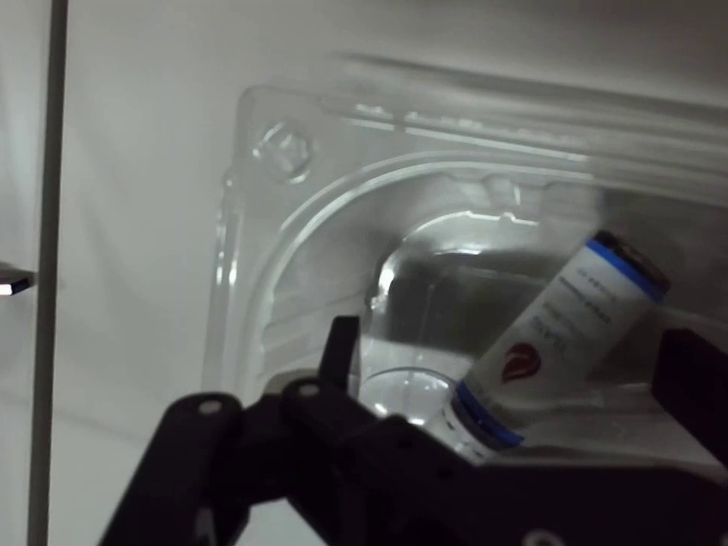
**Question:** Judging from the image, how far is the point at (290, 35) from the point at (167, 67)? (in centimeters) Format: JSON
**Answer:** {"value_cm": 4.6}

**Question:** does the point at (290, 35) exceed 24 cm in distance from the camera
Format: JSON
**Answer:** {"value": false}

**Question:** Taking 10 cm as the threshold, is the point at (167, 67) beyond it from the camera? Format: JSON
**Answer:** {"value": true}

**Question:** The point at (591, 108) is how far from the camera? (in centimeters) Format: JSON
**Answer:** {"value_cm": 15.1}

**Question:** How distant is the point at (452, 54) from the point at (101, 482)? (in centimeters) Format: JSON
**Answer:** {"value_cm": 21.3}

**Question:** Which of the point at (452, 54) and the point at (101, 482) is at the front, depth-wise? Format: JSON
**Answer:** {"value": "point at (452, 54)"}

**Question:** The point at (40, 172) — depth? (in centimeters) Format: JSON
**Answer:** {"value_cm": 21.8}

